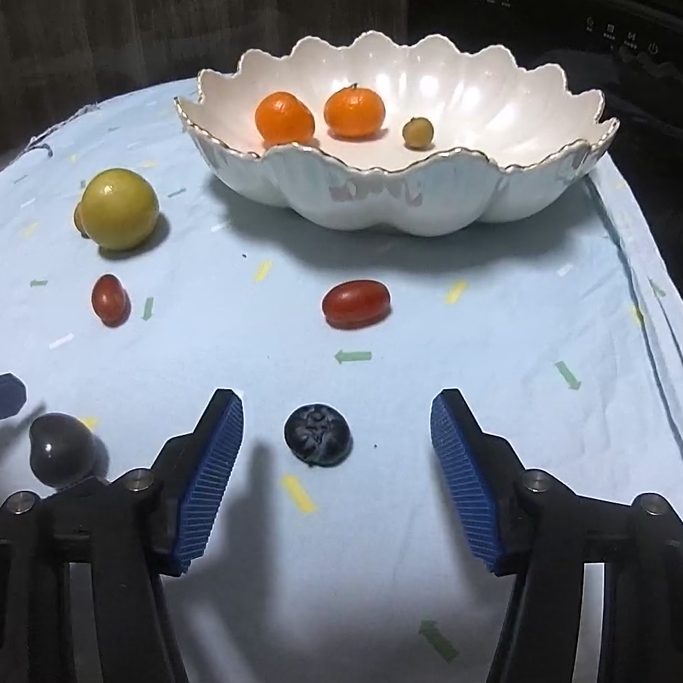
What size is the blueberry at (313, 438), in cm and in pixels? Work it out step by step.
Real span ≈ 2.1 cm
Edges: (292, 452), (345, 419)
Apparent span = sqrt((345 - 292)^2 + (452 - 419)^2) = 62 px
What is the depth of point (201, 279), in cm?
20.8
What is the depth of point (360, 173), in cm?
16.3
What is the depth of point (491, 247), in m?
0.214
